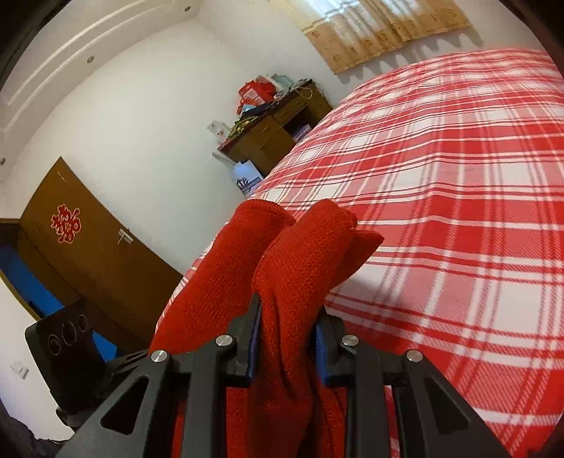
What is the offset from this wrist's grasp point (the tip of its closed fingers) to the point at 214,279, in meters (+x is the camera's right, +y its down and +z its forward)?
(-0.041, -0.015, -0.011)

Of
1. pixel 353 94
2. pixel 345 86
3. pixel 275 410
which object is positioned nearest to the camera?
pixel 275 410

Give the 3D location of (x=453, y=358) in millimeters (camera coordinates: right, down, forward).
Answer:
(112, 77, 95)

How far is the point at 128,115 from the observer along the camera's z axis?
1447 millimetres

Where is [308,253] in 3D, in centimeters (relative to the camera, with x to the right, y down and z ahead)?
(1.2, 0.5, 10.7)

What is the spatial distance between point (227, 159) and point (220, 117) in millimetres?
497

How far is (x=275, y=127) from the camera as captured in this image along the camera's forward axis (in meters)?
1.703

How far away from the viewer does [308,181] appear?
44.6cm

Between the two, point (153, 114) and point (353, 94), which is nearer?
point (353, 94)

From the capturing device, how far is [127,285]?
5.078 ft

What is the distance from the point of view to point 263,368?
8.1 centimetres

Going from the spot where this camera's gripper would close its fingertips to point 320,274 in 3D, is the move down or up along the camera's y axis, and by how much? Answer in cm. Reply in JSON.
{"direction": "up", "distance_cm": 2.2}

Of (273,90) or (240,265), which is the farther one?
(273,90)

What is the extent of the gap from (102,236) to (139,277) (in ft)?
1.706

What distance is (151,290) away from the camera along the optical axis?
1.697 meters

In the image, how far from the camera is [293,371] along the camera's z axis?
80 millimetres

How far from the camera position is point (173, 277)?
1846 mm

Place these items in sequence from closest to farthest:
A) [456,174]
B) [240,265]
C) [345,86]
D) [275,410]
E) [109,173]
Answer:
[275,410]
[240,265]
[456,174]
[109,173]
[345,86]

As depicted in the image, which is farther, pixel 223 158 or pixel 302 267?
pixel 223 158

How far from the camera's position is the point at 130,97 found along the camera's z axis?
1.402 metres

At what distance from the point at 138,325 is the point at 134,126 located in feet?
6.316

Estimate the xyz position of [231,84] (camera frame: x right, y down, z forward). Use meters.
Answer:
(-0.599, -1.803, 1.947)

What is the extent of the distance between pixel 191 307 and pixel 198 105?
94.53 inches

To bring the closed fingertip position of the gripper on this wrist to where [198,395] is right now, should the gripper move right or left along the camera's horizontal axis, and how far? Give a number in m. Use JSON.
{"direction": "left", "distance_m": 0.026}

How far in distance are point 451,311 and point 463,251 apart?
0.185 feet

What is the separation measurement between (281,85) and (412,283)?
260.0 centimetres

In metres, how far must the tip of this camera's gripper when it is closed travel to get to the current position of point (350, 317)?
0.085
